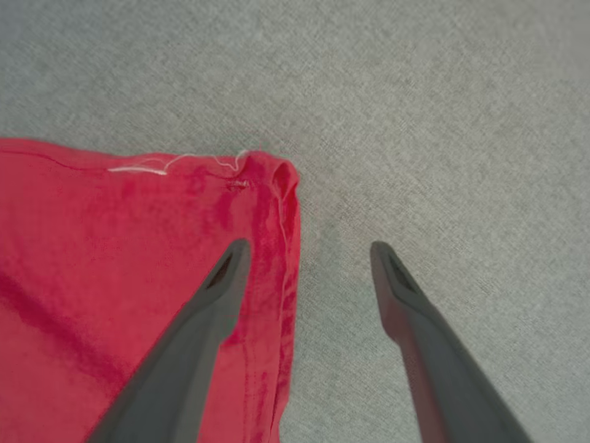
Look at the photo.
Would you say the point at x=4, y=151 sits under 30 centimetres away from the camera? yep
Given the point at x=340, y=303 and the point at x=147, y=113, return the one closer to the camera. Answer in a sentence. Of the point at x=147, y=113 and the point at x=340, y=303, the one nearer the lens is the point at x=147, y=113.
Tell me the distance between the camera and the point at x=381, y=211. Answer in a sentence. From the lens, the point at x=381, y=211 is about 16.1 centimetres away.
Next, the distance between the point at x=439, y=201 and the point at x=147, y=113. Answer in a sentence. The estimated distance from the point at x=147, y=113 to the point at x=439, y=201 is 15.6 centimetres.
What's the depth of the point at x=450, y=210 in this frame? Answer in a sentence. The z-distance from the camera to the point at x=450, y=210 is 16.6 centimetres.
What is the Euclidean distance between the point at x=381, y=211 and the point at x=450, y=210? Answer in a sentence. Going straight from the point at x=381, y=211 to the point at x=450, y=210 covers 4.0 centimetres.
